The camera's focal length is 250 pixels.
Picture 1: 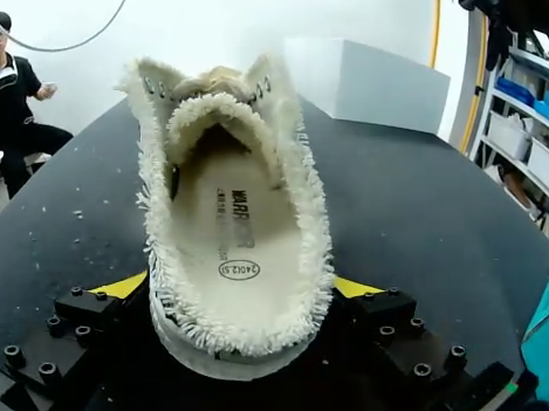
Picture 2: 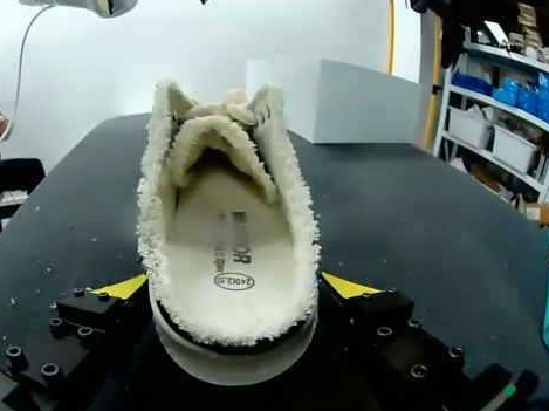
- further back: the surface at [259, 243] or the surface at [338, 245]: the surface at [338, 245]
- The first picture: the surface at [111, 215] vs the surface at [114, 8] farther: the surface at [114, 8]
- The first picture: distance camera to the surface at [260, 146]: 12.9 cm
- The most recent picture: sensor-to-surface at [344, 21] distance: 126.7 cm
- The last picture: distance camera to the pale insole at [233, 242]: 12.9 cm
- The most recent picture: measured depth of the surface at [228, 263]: 11.5 cm
